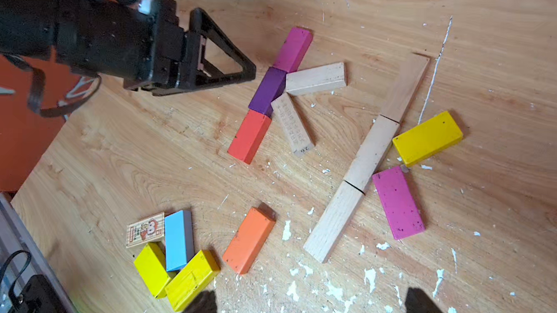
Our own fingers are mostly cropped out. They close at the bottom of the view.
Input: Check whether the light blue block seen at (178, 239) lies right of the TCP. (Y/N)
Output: N.
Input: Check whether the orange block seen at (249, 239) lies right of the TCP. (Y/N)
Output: N.
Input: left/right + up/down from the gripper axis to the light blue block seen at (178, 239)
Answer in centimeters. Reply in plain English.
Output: The alignment correction needed for the light blue block seen at (178, 239) in the gripper frame is 16.1 cm left and 15.6 cm down.
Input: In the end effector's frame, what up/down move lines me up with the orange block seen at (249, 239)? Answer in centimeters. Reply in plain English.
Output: The TCP, moving up or down in the tool frame to center on the orange block seen at (249, 239), needs to go 13.4 cm down.
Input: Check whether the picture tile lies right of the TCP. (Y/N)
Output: N.
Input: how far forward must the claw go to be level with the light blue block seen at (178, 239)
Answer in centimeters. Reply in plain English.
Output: To be level with the light blue block seen at (178, 239), the gripper must still advance 18.9 cm.
